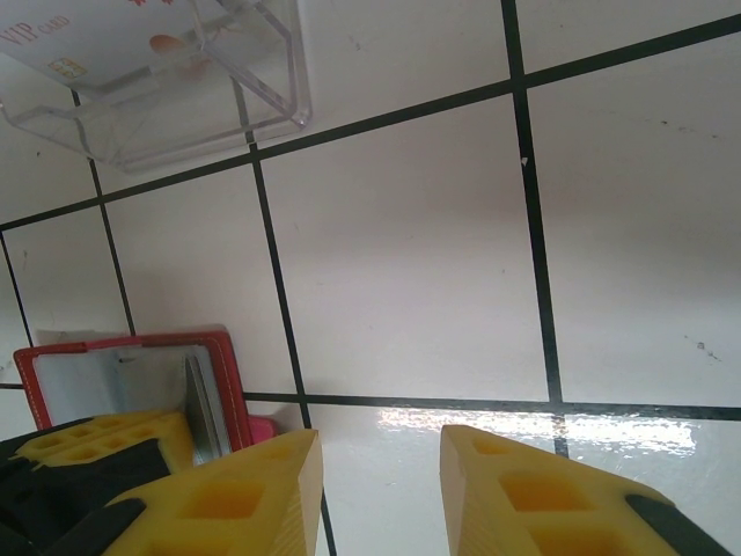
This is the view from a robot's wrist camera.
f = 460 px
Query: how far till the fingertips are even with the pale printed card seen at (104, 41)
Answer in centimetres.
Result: About 10.7 cm along the axis.
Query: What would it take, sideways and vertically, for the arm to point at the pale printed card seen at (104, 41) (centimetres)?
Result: 9.3 cm left and 7.7 cm up should do it.
